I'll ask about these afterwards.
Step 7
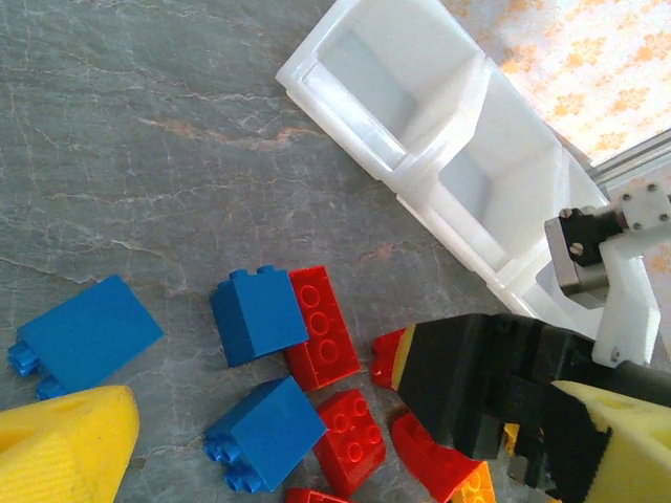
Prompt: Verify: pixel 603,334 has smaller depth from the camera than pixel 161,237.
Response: Yes.

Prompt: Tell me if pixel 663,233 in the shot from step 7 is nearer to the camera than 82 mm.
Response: No.

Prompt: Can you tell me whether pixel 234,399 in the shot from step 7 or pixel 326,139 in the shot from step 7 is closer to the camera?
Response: Going with pixel 234,399 in the shot from step 7.

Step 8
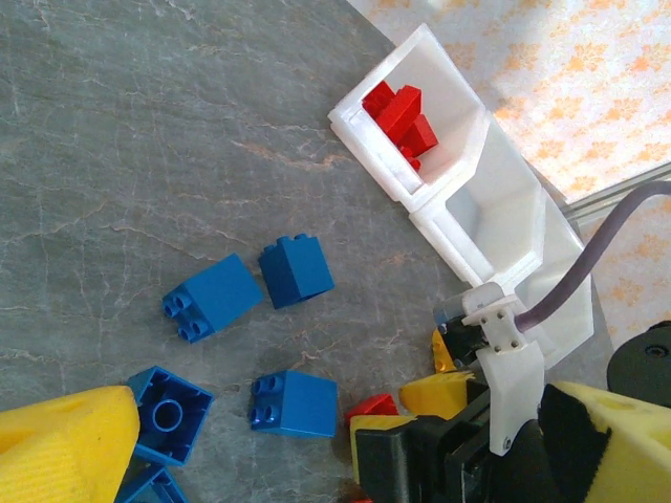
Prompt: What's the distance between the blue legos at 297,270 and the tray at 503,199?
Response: roughly 365 mm

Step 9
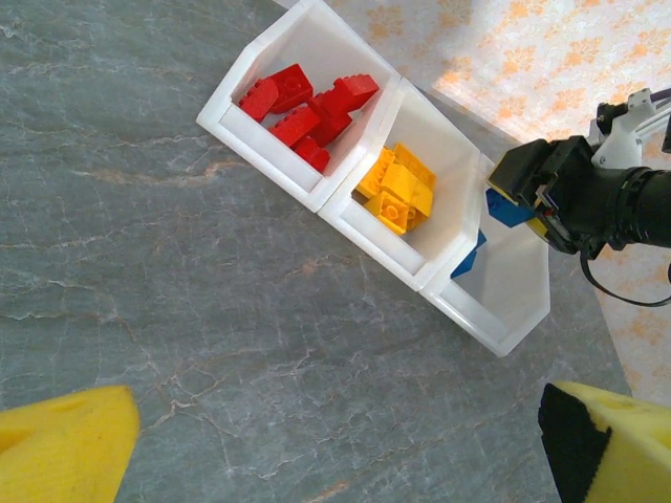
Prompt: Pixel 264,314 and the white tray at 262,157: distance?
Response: Looks like 124 mm.

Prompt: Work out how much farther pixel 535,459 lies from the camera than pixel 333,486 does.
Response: Pixel 535,459 sits 133 mm further back.

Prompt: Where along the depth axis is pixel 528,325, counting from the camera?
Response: About 404 mm.

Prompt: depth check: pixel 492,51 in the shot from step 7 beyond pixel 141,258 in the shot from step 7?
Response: Yes.

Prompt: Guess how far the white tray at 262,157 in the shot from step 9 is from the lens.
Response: Depth: 330 mm.

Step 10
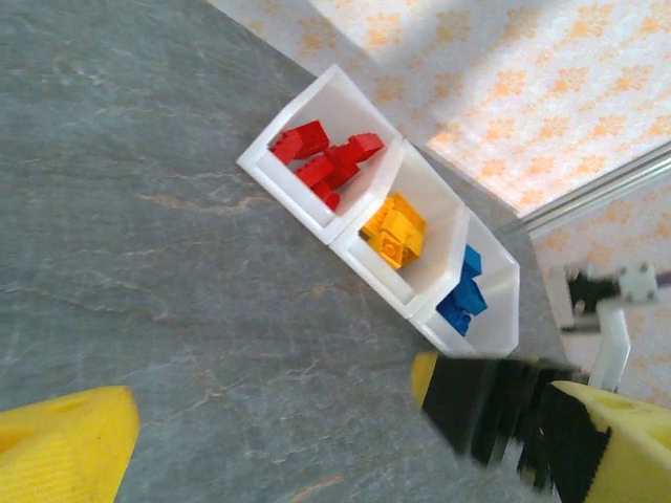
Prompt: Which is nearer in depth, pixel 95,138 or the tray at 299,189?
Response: The closer one is pixel 95,138.

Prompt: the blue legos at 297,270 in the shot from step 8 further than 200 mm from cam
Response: Yes.

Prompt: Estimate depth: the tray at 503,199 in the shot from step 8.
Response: It's about 527 mm away.

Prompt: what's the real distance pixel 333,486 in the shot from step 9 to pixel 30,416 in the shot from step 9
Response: It's about 256 mm.

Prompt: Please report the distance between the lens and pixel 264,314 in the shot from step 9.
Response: It's about 312 mm away.

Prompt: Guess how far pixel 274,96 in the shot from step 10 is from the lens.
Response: Approximately 510 mm.

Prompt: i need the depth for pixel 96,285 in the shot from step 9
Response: Roughly 254 mm from the viewpoint.

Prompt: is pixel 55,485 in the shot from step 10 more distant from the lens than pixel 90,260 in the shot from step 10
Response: No.

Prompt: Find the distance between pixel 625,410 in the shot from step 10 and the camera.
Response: Roughly 74 mm.

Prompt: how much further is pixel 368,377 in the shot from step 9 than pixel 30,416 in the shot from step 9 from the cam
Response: Approximately 266 mm.

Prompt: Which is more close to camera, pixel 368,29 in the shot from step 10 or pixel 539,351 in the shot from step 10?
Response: That's pixel 368,29 in the shot from step 10.

